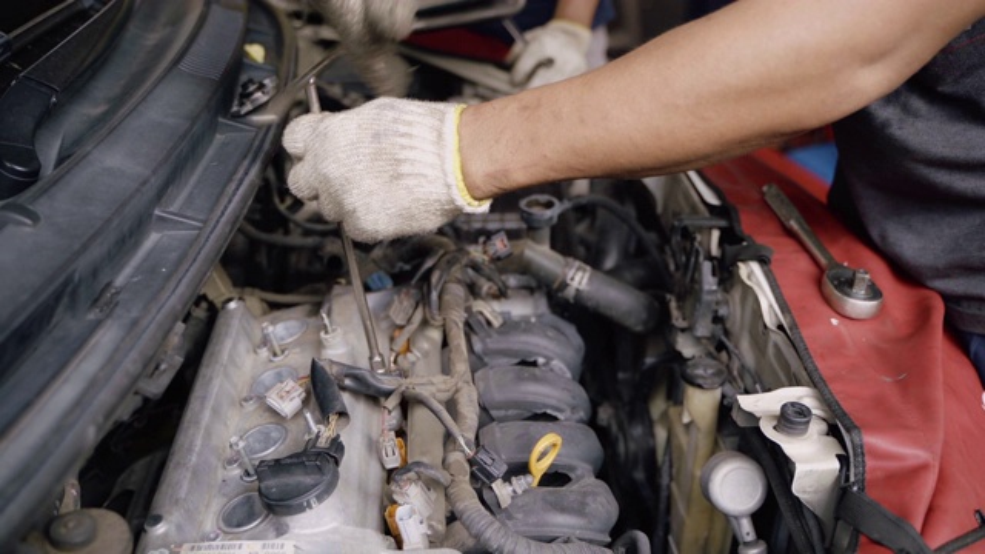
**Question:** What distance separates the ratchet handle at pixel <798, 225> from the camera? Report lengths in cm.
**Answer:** 93.4 cm.

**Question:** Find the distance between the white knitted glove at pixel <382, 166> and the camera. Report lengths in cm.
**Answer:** 78.2 cm.

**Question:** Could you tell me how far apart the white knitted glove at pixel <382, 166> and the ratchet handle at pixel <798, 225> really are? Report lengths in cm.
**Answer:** 38.1 cm.

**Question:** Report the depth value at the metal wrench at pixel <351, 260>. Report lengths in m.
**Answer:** 0.822 m.

